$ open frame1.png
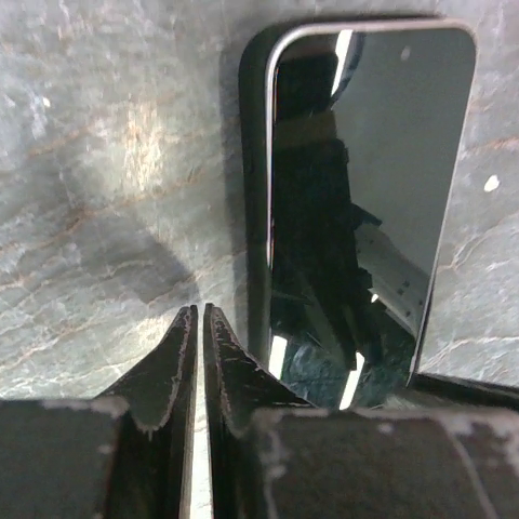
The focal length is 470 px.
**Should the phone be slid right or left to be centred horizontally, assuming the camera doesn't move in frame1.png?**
left

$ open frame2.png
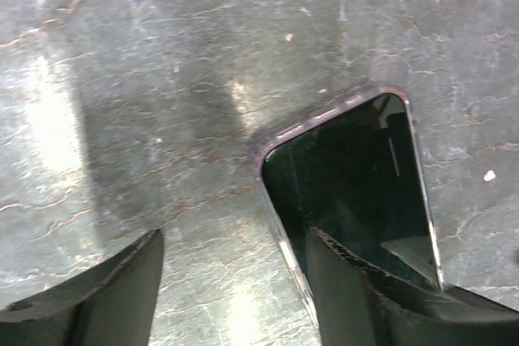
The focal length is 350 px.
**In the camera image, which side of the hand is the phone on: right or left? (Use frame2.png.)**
right

